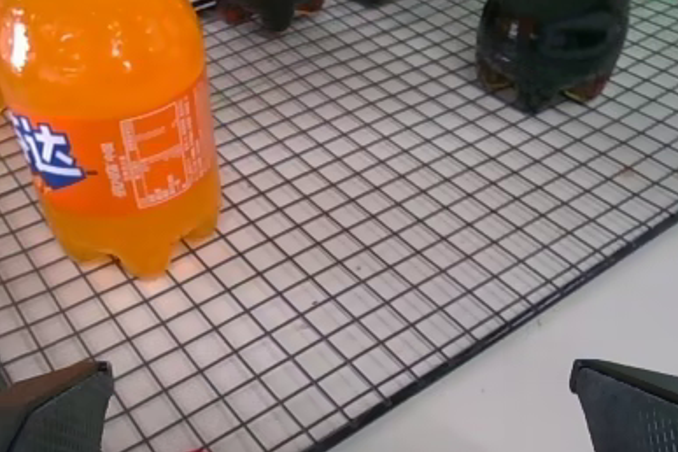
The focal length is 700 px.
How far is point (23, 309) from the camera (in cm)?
23.6
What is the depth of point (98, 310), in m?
0.234
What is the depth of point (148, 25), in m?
0.189
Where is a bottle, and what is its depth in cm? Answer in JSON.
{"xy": [98, 62], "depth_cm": 18.7}
